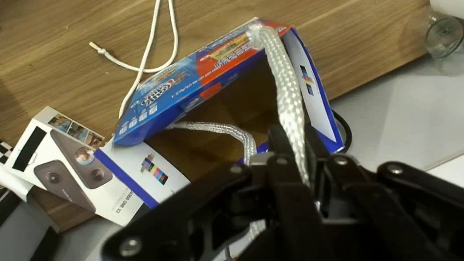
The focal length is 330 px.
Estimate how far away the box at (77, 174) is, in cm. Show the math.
Actual size: about 12.3 cm
Endpoints: (65, 198), (100, 135)
Apparent size = sqrt((100 - 65)^2 + (198 - 135)^2) = 72 px
Distance = focal length * actual size / apparent size = 330 * 12.3 / 72 = 56.4 cm
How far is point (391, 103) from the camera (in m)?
0.575
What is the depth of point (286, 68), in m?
0.182
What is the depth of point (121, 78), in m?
0.565
